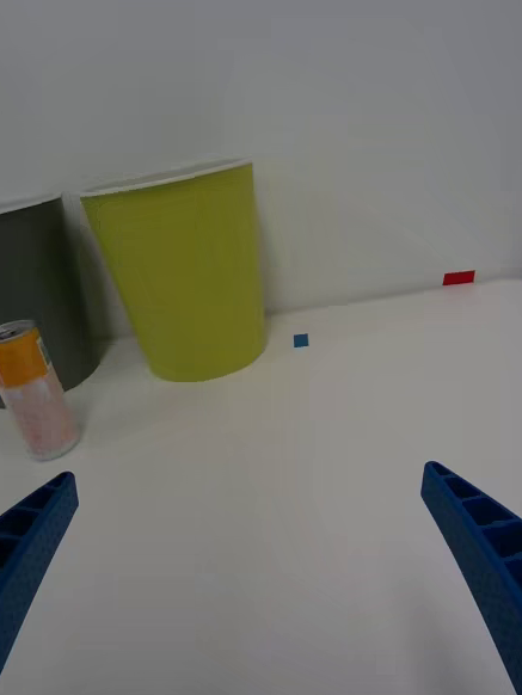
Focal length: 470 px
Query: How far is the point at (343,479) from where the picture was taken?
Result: 370 mm
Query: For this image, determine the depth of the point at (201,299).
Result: 508 mm
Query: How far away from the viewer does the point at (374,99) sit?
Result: 581 mm
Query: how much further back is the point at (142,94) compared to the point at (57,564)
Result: 239 mm
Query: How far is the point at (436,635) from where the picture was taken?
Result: 252 mm
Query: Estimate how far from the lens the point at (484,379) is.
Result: 465 mm
